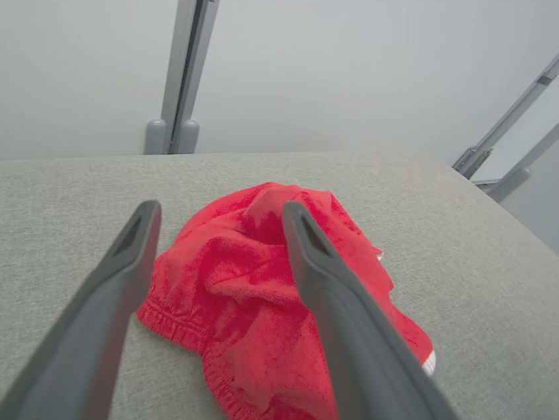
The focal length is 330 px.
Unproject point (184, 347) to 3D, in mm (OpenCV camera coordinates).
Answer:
(-60, 86, 201)

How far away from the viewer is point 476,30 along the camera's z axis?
2.627ft

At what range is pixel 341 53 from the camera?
679mm

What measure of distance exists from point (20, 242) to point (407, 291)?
33.6 centimetres

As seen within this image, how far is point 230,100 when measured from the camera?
2.102 ft

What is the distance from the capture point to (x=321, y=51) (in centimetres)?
65.1

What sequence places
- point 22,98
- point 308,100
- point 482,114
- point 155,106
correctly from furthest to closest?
1. point 482,114
2. point 308,100
3. point 155,106
4. point 22,98

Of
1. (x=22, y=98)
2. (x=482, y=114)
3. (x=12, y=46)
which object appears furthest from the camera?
(x=482, y=114)

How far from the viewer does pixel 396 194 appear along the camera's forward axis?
1.514 feet

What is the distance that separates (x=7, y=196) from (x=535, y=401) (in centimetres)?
48.2

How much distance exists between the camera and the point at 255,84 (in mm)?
641

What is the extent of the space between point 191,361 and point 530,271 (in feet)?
1.422

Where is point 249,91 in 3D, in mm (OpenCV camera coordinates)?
(-61, -240, 647)

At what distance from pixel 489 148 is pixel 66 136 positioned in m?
1.327

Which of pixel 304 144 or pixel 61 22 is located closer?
pixel 61 22

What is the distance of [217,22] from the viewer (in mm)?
516

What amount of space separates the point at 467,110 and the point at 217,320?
110.2 centimetres

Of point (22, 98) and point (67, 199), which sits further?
point (22, 98)

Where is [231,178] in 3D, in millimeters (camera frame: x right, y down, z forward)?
(-55, -36, 367)

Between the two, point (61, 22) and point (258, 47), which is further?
point (258, 47)

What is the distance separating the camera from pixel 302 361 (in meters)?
0.157

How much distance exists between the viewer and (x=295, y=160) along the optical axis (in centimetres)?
45.4

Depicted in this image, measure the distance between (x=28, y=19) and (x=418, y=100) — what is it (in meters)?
0.886
